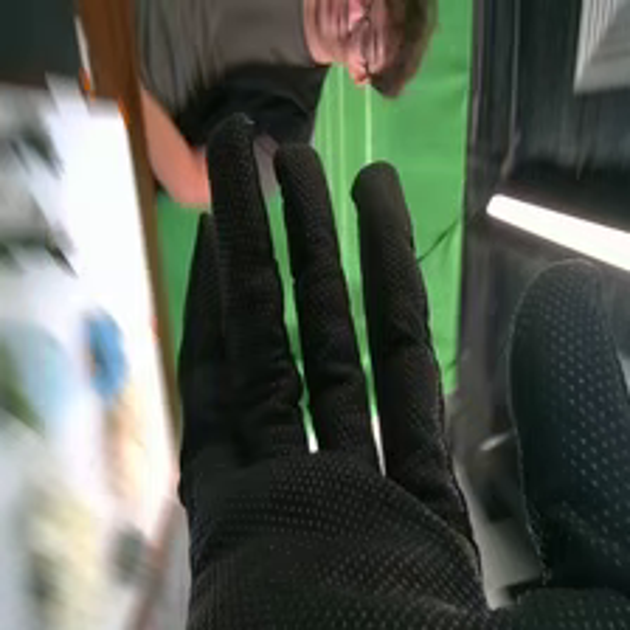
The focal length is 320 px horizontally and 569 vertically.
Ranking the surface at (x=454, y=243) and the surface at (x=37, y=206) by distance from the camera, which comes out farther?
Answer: surface at (x=454, y=243)
